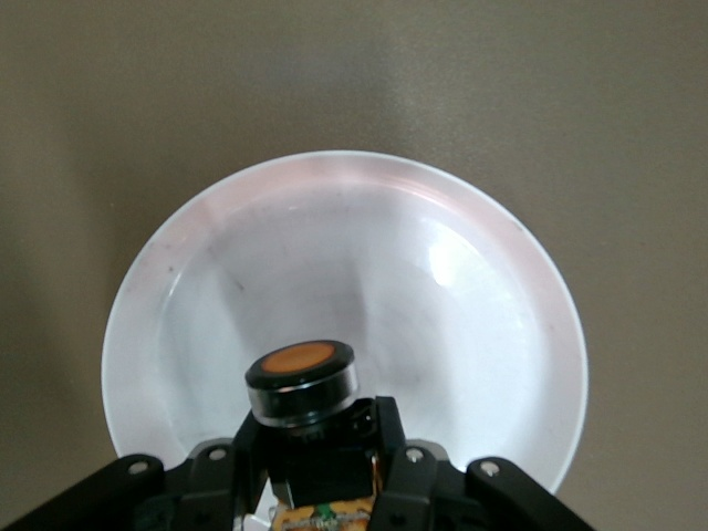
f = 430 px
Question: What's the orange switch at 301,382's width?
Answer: 1.3 in

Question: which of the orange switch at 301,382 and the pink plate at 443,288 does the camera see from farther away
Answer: the pink plate

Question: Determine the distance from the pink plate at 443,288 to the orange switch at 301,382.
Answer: 2.8 in

